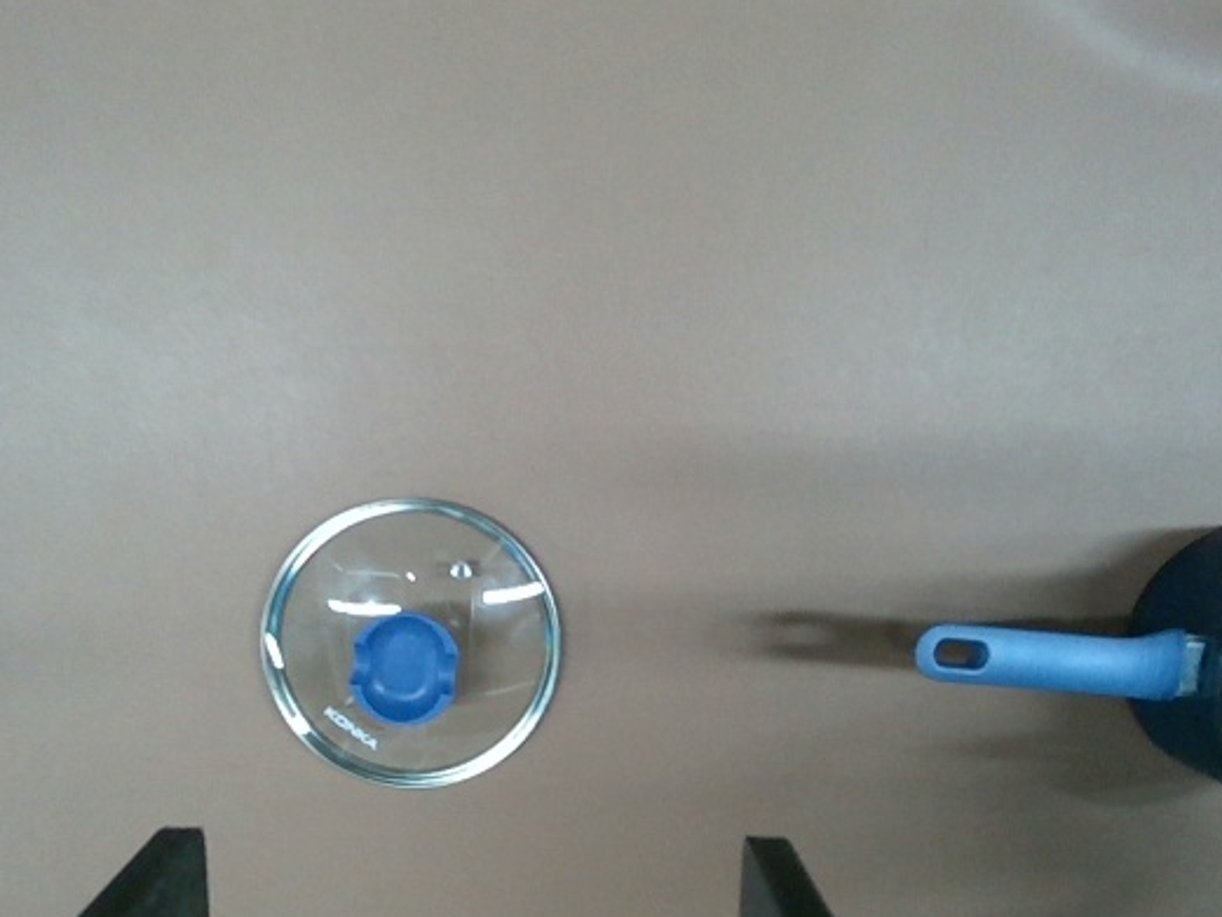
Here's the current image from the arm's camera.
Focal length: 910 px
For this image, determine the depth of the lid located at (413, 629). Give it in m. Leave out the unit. 0.482
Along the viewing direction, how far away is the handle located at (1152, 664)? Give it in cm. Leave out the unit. 46.6
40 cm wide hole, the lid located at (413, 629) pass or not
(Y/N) Y
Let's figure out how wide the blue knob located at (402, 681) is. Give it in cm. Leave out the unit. 5.5
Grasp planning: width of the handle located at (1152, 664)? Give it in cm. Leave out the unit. 2.8
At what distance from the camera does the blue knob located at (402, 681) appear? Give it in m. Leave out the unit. 0.485
